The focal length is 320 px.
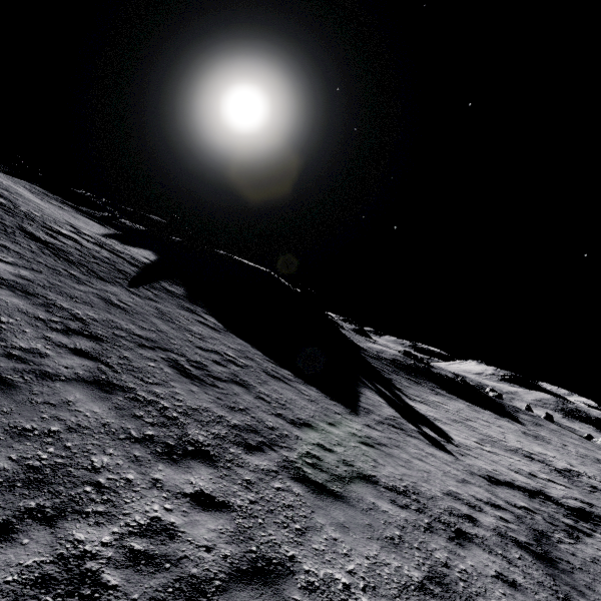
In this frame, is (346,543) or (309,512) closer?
(346,543)

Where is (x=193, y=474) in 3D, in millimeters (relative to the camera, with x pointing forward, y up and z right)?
(4791, -2646, -1619)

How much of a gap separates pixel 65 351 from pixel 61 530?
4.08m

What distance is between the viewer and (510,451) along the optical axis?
1935cm

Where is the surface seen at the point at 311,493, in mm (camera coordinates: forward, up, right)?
(5724, -3496, 186)

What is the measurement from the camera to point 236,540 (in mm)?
3964

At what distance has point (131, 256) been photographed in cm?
2027

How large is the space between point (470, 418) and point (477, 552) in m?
23.2

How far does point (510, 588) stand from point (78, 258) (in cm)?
1657

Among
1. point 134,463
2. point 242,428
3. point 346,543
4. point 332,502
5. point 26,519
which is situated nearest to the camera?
point 26,519

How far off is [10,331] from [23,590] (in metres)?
5.01

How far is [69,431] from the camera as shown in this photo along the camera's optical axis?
4372 mm

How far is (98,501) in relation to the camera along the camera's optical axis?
142 inches

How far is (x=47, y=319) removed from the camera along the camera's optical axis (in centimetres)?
712

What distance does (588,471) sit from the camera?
76.8ft

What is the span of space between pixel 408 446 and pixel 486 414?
98.1 ft

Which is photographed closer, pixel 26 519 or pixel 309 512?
pixel 26 519

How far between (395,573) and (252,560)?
2.36 meters

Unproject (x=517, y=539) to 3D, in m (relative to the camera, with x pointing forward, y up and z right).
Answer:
(7.81, -5.88, 5.31)

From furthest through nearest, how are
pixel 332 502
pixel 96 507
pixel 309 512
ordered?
pixel 332 502 → pixel 309 512 → pixel 96 507

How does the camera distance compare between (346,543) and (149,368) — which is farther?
(149,368)

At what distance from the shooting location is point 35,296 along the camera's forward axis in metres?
7.87

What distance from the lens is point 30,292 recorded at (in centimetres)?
794
